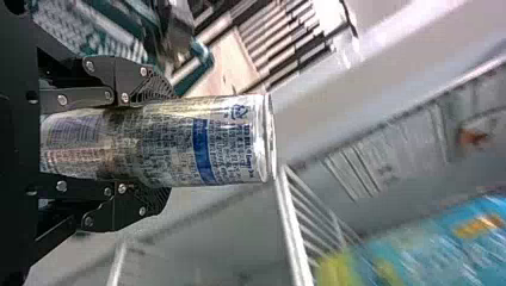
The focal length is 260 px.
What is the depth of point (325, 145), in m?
0.274
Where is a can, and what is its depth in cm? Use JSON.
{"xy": [197, 141], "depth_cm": 14.0}
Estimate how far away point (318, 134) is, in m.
0.267
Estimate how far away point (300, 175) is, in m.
0.298
